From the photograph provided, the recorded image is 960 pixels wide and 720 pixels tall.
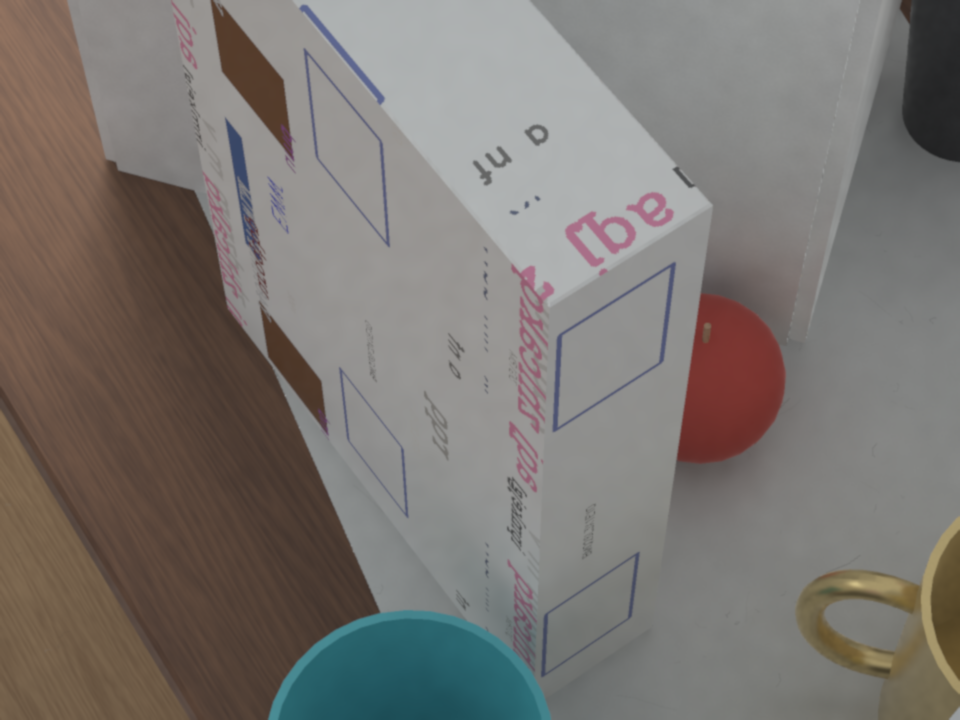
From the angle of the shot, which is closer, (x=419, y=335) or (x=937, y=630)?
(x=419, y=335)

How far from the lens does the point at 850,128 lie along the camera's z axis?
2.733ft

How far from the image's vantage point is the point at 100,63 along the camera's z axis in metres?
0.934

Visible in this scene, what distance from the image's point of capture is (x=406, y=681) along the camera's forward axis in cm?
84.6

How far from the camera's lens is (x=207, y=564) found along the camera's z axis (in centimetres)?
91.8

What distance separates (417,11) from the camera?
68.5 centimetres

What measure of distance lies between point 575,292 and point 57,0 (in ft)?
1.519

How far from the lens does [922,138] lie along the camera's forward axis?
997 millimetres

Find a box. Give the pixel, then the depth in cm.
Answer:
[463, 290], 69.6 cm

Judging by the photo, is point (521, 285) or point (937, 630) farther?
point (937, 630)

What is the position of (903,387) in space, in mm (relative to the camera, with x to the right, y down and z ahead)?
(160, 10, 951)

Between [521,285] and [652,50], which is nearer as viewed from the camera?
[521,285]

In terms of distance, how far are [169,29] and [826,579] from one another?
304 mm

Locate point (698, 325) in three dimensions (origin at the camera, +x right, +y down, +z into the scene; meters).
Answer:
(0.078, -0.012, 0.899)

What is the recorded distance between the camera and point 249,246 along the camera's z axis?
0.884 metres

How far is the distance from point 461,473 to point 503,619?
7.8cm

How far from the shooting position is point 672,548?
920 mm

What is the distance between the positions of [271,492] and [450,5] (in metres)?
0.294
